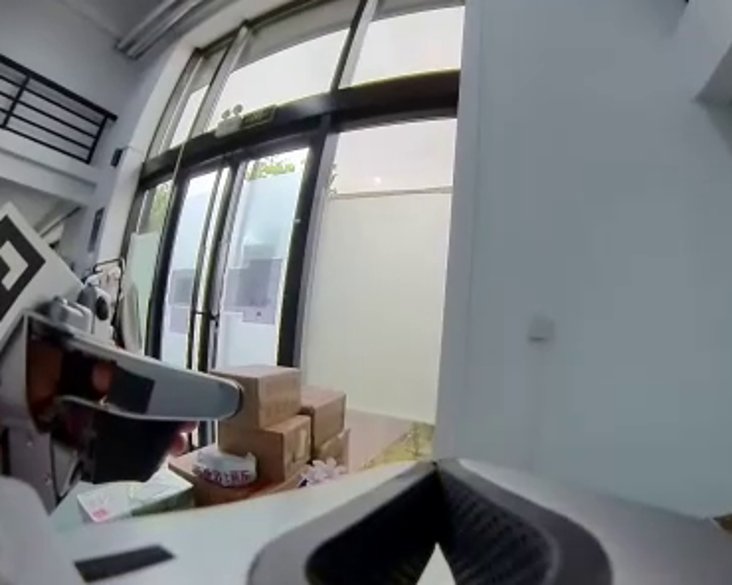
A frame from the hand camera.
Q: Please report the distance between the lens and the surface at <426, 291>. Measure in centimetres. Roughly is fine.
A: Looks like 151 centimetres.
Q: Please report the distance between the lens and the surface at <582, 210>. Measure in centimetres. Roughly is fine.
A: Looks like 94 centimetres.
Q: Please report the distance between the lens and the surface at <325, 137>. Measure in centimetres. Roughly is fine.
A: Looks like 191 centimetres.
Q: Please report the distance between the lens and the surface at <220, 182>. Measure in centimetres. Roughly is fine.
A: Looks like 240 centimetres.
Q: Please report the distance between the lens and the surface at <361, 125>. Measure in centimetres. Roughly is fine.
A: Looks like 190 centimetres.
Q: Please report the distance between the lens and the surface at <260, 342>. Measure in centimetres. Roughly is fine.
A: Looks like 192 centimetres.
